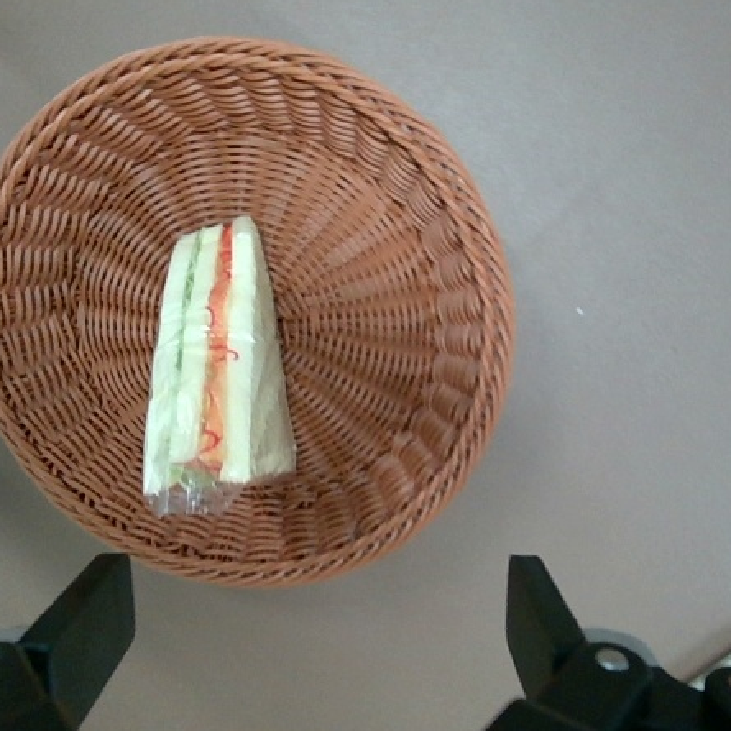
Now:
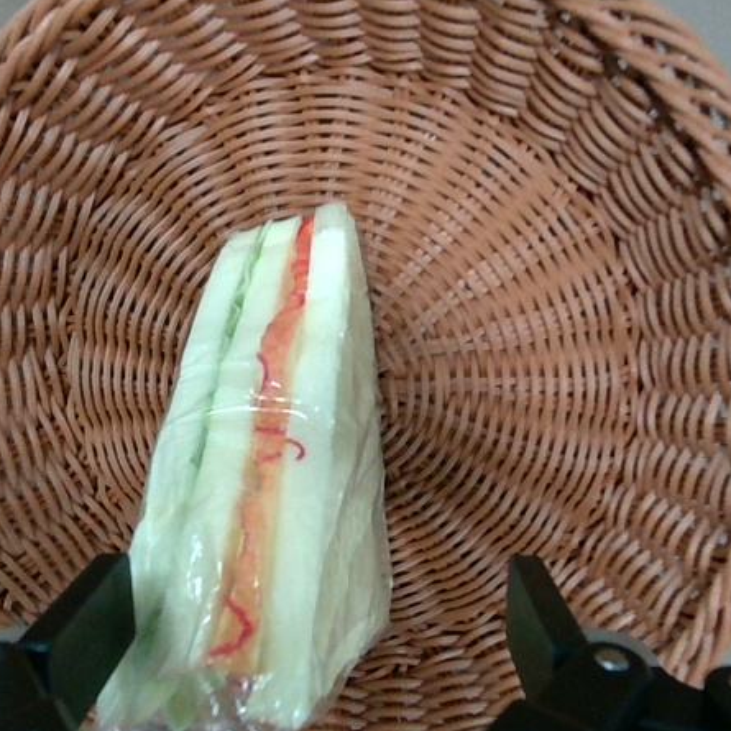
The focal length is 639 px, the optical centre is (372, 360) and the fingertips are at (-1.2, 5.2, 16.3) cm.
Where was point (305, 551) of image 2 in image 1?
[243, 404]
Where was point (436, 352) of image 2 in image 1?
[310, 304]
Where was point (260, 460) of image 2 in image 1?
[214, 361]
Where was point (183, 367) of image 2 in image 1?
[162, 317]
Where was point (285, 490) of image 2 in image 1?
[229, 375]
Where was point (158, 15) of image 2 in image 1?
[127, 107]
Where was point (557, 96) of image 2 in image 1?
[369, 150]
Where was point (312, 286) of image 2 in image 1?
[234, 267]
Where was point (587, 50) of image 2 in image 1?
[376, 130]
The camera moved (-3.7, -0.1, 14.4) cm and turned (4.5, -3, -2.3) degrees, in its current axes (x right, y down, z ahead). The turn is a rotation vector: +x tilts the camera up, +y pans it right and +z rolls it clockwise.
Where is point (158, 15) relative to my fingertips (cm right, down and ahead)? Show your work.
Match in image 1: (127, 107)
Lens distortion: small
Without the rotation = (127, 107) rotated by (-4.5, 3, 2.3) degrees = (180, 159)
Parallax in y = 159 - 15 = 144 px
Pixels from centre = 159 - 360 = -201 px
Depth = (focal length * move down - pixels from centre * move ahead) / parallax = (639 * (-0.1) - (-201) * 14.4) / 144 = (-63.9 - (-2894.4)) / 144 = 2830.5 / 144 = 19.7 cm
Right of the camera = (x - centre x) * depth / focal length = (158 - 372) * 19.7 / 639 = -6.6 cm
Down from the camera = (y - centre y) * depth / focal length = (15 - 360) * 19.7 / 639 = -10.6 cm
From the fingertips = (right, down, depth) - fingertips = (-6.6, -10.6, 19.7) - (-1.2, 5.2, 16.3) = (-5.4, -15.8, 3.4) cm
Between the fingers? no
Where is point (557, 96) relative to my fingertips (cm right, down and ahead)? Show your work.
Match in image 1: (369, 150)
Lens distortion: small
Without the rotation = (369, 150) rotated by (-4.5, 3, 2.3) degrees = (409, 205)
Parallax in x = 409 - 557 = -148 px
Pixels from centre = 409 - 372 = 37 px
Depth = (focal length * move right - pixels from centre * move ahead) / parallax = (639 * (-3.7) - 37 * 14.4) / (-148) = (-2364.3 - 532.8) / (-148) = -2897.1 / (-148) = 19.6 cm
Right of the camera = (x - centre x) * depth / focal length = (557 - 372) * 19.6 / 639 = 5.7 cm
Down from the camera = (y - centre y) * depth / focal length = (96 - 360) * 19.6 / 639 = -8.1 cm
From the fingertips = (right, down, depth) - fingertips = (5.7, -8.1, 19.6) - (-1.2, 5.2, 16.3) = (6.9, -13.3, 3.3) cm
Between the fingers? no
